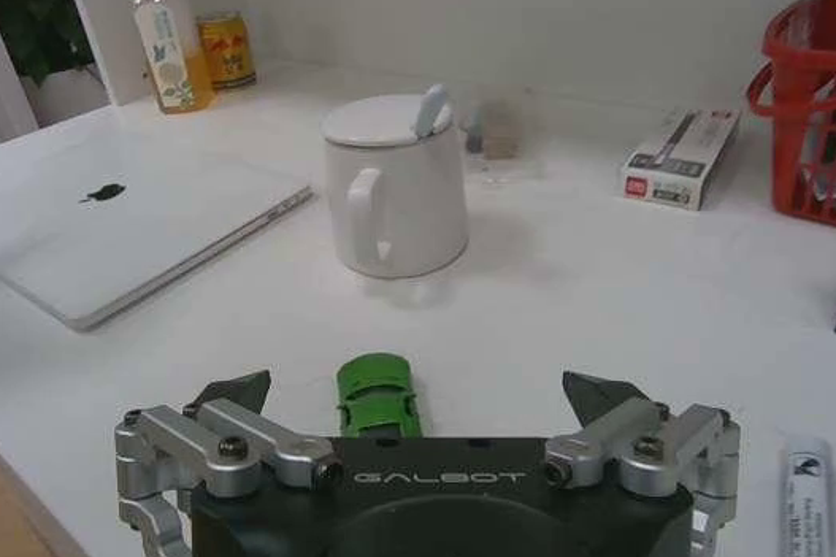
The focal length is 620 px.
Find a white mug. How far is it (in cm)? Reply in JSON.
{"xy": [395, 189], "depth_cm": 35.7}
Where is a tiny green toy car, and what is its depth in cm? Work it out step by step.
Position in the image: (376, 397)
Edges: (337, 399), (415, 393)
Span in the image = √((415 - 337)² + (399 - 393)²) = 78 px
Physical span ≈ 3.6 cm
Distance = focal length · physical span / span in the image = 620 · 3.6 / 78 = 28.6 cm
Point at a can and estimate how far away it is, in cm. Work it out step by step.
Position in the image: (224, 49)
Edges: (219, 13), (233, 88)
Span in the image = √((233 - 219)² + (88 - 13)²) = 76 px
Physical span ≈ 8.9 cm
Distance = focal length · physical span / span in the image = 620 · 8.9 / 76 = 72.6 cm
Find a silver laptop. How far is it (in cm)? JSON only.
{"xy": [111, 221], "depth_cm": 47.7}
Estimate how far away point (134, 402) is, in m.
0.320
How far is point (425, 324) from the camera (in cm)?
34.9
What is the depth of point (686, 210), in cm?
42.2
